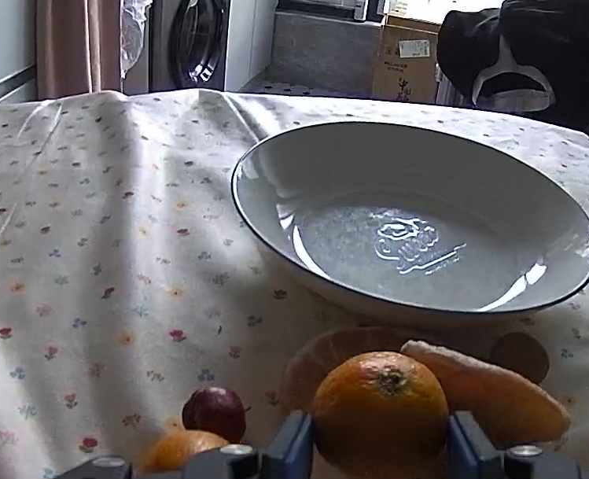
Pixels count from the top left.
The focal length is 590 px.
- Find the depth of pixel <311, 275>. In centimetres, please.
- 24.7 cm
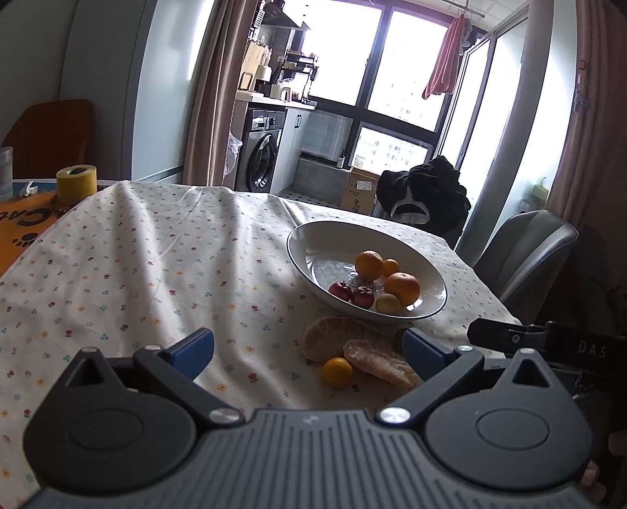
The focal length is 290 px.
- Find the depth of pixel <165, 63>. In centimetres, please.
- 73.7 cm
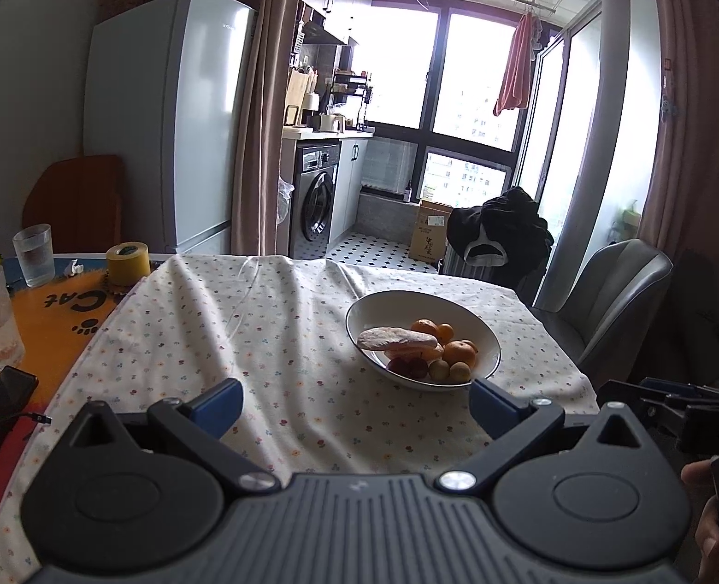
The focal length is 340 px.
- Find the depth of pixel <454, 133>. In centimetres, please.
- 255.9 cm
